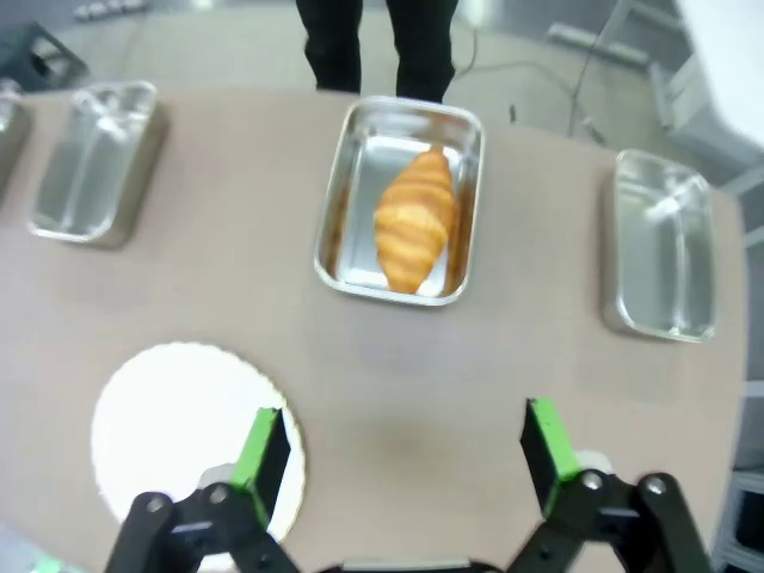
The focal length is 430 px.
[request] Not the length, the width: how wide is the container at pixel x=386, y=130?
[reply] Roughly 128 millimeters.
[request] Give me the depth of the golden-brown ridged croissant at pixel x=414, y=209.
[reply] Roughly 355 millimeters.
